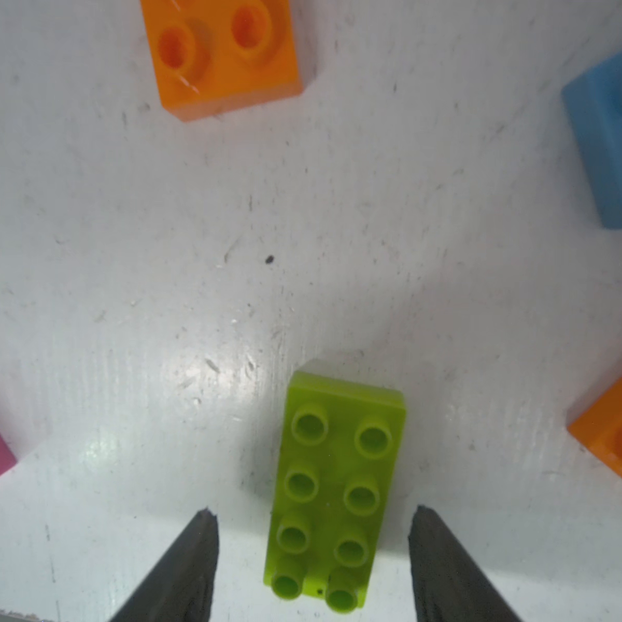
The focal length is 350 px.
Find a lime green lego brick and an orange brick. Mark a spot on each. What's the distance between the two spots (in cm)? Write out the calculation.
Lime green lego brick: pixel (344, 420), depth: about 8.8 cm
Orange brick: pixel (220, 44), depth: about 7.4 cm
Difference in the image plane: about 8.4 cm
Depth difference = 8.8 - 7.4 = 1.4 cm
Distance = sqrt(difference in the image plane^2 + depth difference^2) = sqrt(8.4^2 + 1.4^2) = 8.5 cm
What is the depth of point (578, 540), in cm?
9.8
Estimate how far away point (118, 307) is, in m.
0.100
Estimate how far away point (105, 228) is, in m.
0.096
